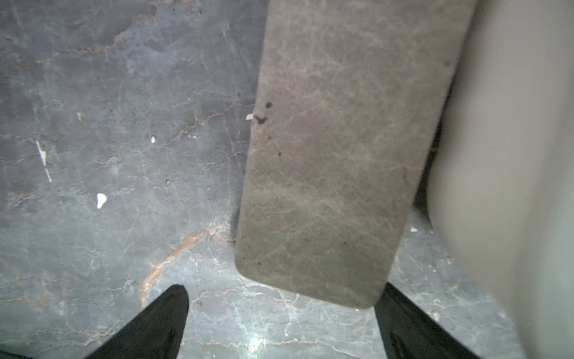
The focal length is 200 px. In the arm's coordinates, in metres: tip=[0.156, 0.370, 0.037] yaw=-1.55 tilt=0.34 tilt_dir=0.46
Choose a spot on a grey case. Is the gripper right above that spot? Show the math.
Grey case: at (342, 155)
Going straight down, the gripper lands at: (289, 260)
Gap right in the picture ≈ 0.023 m
Gap up in the picture ≈ 0.062 m
Picture right, in the arm's axes = (cos(yaw), sin(yaw)) = (cos(-1.55), sin(-1.55)) = (0.021, -1.000)
Picture up, in the arm's axes = (-sin(yaw), cos(yaw)) = (1.000, 0.021)
Move = gap right · picture right + gap up · picture up = 0.023 · (0.021, -1.000) + 0.062 · (1.000, 0.021) = (0.062, -0.022) m
Target = tip + move = (0.156, 0.370) + (0.062, -0.022) = (0.218, 0.348) m
Length of the move = √(0.062² + (-0.022)²) = 0.066 m
Lined up (within 0.02 m)? 0.066 ≥ 0.02, so no
